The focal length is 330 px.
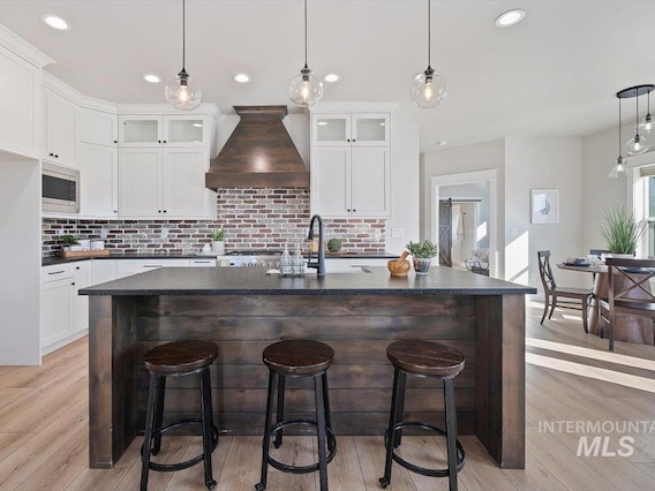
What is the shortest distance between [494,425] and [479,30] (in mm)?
2791

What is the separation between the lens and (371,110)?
4.10m

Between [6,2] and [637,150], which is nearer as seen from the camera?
[6,2]

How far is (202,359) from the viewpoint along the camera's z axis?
1.52 meters

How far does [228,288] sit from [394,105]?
135 inches

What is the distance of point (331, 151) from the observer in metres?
4.08

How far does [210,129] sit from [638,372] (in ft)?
16.1

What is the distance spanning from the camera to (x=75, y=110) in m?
3.59

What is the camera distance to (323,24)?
2.53m

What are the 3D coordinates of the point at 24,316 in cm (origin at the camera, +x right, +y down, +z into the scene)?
(-271, 63, 282)

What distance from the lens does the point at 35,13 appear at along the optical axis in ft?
7.52

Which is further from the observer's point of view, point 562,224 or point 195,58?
point 562,224

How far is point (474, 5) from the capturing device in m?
2.36

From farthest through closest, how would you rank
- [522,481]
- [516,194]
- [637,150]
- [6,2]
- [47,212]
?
[516,194], [637,150], [47,212], [6,2], [522,481]

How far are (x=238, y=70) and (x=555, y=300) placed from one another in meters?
4.65

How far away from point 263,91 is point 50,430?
3.47 m

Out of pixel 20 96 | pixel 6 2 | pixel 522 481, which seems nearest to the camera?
pixel 522 481

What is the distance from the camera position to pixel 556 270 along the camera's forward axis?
19.3 ft

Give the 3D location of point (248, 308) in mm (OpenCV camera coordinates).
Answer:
(-461, 363, 1889)

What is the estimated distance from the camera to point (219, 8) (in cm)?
231

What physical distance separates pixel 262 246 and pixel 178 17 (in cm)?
265

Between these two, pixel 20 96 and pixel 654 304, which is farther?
pixel 654 304

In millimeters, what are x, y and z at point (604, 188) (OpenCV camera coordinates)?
(4367, -903, 5476)
